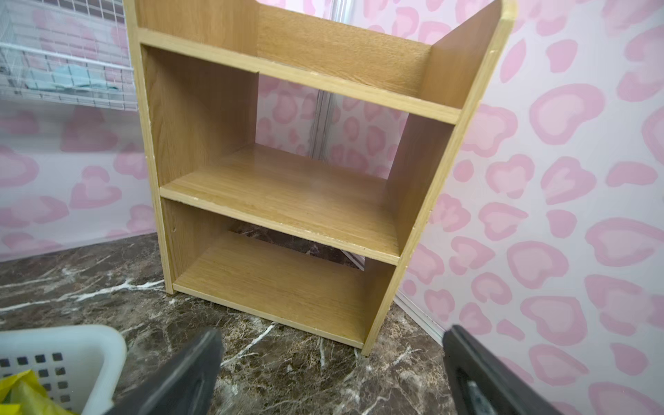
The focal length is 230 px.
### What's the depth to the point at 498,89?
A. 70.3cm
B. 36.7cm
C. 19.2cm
B. 36.7cm

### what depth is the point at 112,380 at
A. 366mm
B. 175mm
B. 175mm

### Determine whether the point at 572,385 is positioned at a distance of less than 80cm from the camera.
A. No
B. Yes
B. Yes

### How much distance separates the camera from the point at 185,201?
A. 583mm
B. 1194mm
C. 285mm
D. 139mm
C. 285mm

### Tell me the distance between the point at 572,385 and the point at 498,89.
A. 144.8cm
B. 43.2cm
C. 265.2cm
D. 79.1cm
B. 43.2cm

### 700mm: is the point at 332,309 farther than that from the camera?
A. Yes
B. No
B. No

